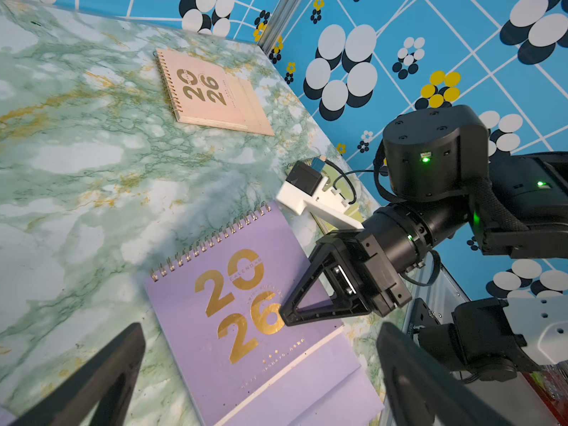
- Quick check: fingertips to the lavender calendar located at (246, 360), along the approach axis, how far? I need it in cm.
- Roughly 7.0 cm.
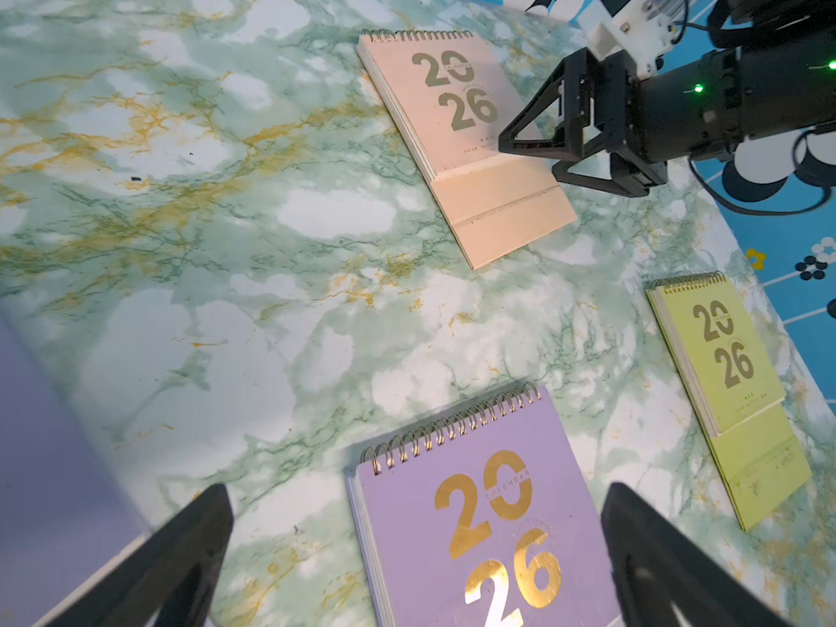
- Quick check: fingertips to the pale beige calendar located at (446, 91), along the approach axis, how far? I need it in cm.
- Roughly 33.3 cm.
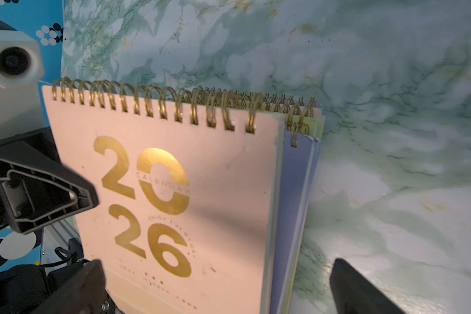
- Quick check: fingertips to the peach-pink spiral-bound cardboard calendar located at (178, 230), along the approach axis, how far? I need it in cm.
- Roughly 2.8 cm.
